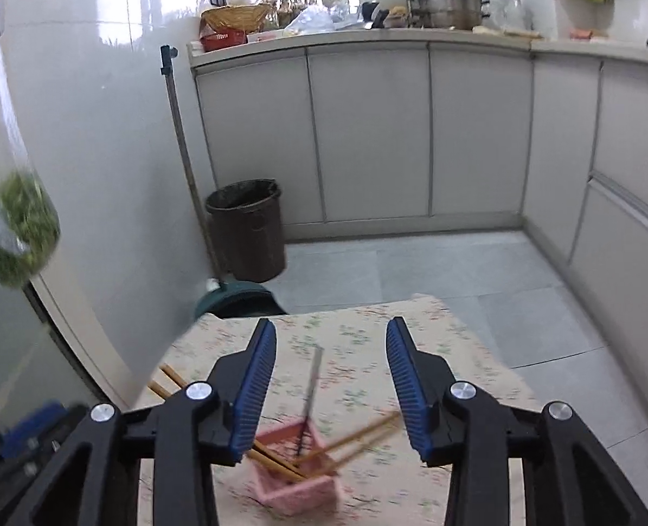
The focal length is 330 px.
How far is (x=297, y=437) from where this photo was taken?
0.315m

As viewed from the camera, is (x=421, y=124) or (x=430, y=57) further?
(x=421, y=124)

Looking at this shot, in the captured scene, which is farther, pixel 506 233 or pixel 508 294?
pixel 506 233

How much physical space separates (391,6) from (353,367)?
1367 mm

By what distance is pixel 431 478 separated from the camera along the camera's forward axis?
1.048ft

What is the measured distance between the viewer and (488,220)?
1.228 m

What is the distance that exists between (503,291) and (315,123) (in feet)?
2.742

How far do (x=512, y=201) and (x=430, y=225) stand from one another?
0.358 m

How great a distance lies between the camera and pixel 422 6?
0.995m

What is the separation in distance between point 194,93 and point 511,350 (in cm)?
127.6

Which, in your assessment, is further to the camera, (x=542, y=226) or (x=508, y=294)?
(x=542, y=226)

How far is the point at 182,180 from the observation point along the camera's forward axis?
0.951 meters

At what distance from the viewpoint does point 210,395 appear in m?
0.079

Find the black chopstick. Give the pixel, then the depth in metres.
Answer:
(313, 386), 0.453 metres

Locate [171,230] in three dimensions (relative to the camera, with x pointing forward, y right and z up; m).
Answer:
(0.889, -0.440, 0.089)

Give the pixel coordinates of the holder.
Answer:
(300, 475)

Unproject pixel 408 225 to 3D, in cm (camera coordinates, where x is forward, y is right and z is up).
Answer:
(126.3, 32.8, 14.6)

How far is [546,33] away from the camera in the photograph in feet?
3.255

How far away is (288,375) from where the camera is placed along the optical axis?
0.473 meters
